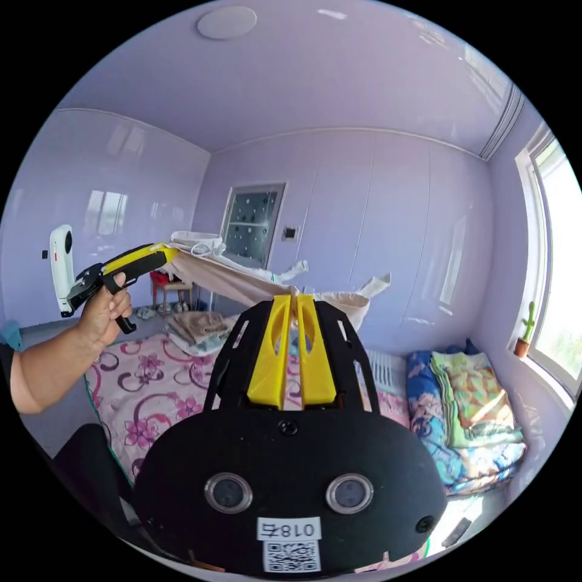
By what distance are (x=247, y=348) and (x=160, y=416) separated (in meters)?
0.709

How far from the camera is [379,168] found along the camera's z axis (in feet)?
4.075

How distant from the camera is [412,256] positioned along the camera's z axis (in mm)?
1239

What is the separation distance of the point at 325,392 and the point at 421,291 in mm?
1614

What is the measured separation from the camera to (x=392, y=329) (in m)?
1.374

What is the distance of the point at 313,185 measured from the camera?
5.150 feet

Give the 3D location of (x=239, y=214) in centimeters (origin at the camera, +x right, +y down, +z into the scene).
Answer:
(-70.7, -110.4, 209.5)

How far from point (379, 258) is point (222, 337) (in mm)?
1395

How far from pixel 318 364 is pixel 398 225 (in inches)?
64.62

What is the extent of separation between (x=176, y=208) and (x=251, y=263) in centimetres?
176.5

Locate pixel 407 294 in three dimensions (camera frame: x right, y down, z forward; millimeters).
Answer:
(1003, -21, 1294)

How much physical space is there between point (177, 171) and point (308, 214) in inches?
92.69

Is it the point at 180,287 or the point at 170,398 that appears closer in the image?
the point at 170,398

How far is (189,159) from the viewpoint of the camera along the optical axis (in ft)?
6.596

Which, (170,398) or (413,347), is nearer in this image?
(170,398)

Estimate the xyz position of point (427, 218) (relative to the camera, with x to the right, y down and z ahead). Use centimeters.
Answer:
(119.0, -68.5, 112.4)

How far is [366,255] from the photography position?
142.8cm

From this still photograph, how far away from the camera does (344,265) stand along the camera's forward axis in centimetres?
153.4

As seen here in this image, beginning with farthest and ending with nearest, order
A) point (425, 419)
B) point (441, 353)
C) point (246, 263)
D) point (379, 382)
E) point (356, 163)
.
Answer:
1. point (246, 263)
2. point (356, 163)
3. point (441, 353)
4. point (379, 382)
5. point (425, 419)

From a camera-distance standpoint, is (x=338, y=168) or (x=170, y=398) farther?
(x=338, y=168)

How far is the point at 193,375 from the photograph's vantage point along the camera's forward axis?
70.1 cm

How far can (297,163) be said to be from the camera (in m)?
1.619

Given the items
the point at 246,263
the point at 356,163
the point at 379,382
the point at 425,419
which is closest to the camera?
the point at 425,419
